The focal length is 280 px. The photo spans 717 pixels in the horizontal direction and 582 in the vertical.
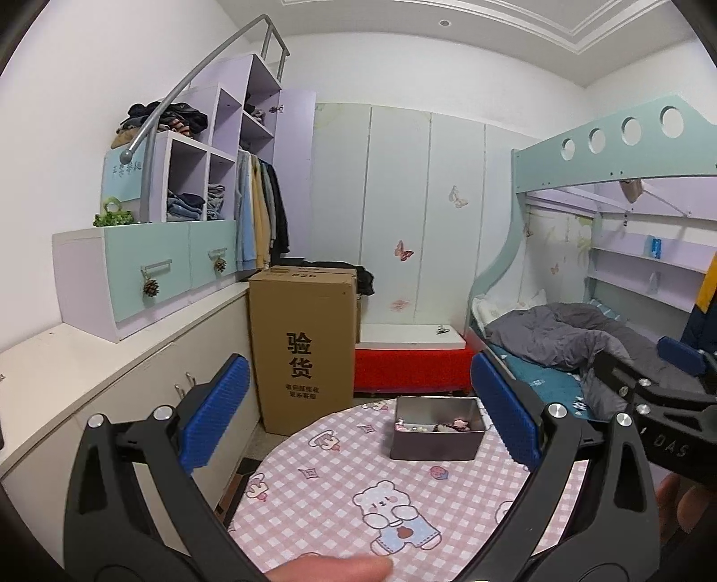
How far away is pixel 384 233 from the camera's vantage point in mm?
1727

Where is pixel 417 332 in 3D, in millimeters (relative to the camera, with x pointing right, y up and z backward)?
(356, -351, -1681)

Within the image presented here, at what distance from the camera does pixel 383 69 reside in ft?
4.973

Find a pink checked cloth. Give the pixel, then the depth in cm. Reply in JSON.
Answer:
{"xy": [341, 484], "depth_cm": 31.1}

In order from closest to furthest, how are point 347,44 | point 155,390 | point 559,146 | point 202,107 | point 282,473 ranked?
1. point 282,473
2. point 155,390
3. point 202,107
4. point 559,146
5. point 347,44

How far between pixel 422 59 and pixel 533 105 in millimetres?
936

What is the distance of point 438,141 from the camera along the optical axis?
1606mm

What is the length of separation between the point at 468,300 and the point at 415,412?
1506 mm

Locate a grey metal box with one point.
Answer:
(436, 430)

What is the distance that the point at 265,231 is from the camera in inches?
49.88

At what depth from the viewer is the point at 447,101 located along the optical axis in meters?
1.558

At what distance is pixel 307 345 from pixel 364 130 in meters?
1.341

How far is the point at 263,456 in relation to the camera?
104.2cm

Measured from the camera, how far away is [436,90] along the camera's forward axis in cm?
154.3

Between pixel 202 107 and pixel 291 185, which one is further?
pixel 291 185

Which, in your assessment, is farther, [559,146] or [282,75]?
[282,75]

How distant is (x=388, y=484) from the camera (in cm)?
31.3

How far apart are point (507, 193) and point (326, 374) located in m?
1.607

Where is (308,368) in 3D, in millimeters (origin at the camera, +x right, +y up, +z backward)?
(-227, -398, -1137)
